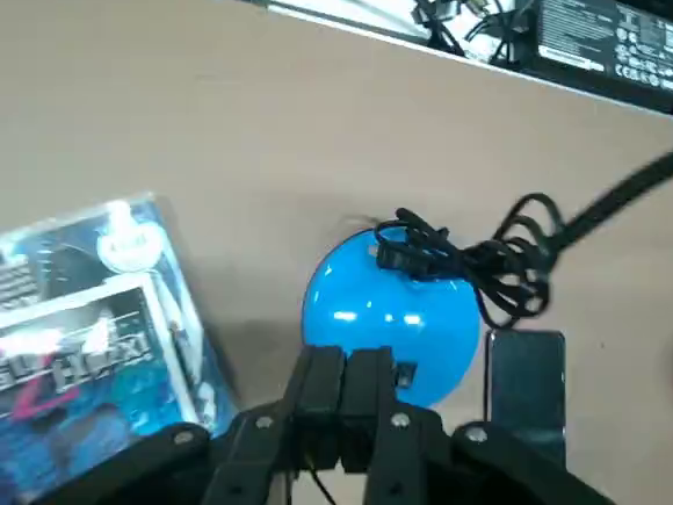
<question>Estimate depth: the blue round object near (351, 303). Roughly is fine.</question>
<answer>That's 32 cm.</answer>
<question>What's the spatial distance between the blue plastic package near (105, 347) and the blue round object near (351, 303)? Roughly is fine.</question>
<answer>Roughly 16 cm in a straight line.</answer>
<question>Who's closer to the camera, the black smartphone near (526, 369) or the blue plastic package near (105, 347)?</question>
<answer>Closer: the blue plastic package</answer>
